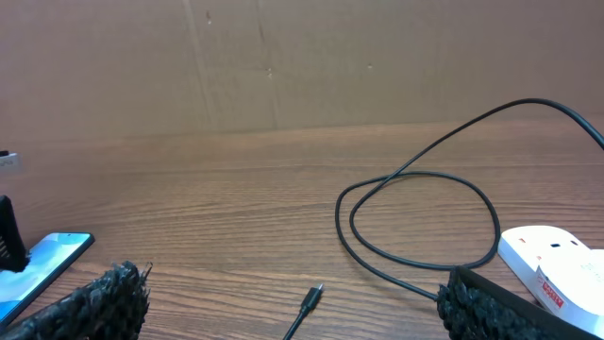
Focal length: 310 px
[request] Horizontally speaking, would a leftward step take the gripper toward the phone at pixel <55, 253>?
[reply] yes
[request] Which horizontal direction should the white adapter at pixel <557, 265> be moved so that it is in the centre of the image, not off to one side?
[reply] left
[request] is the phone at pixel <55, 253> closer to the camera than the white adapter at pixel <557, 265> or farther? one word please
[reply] farther
